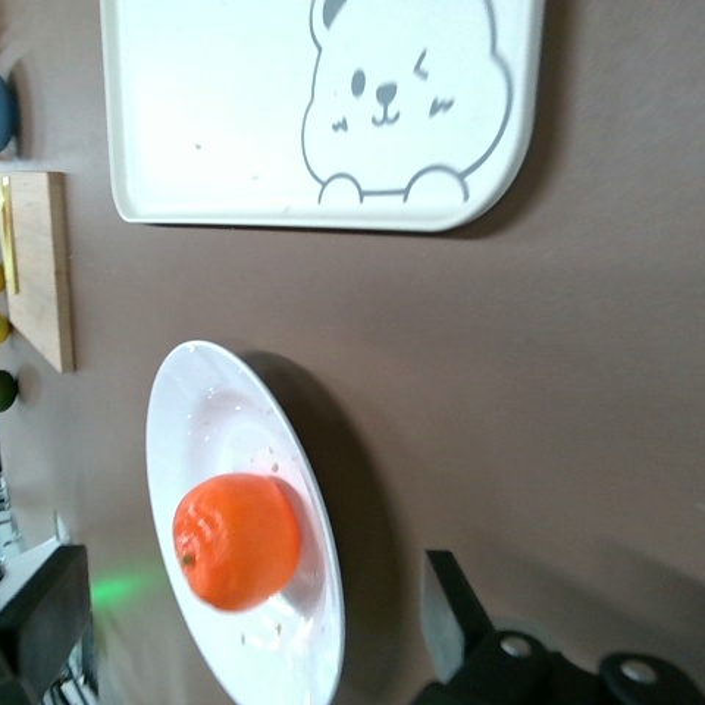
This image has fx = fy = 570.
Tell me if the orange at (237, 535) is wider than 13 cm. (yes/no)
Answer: No.
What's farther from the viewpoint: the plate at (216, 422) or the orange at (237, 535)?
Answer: That would be the plate.
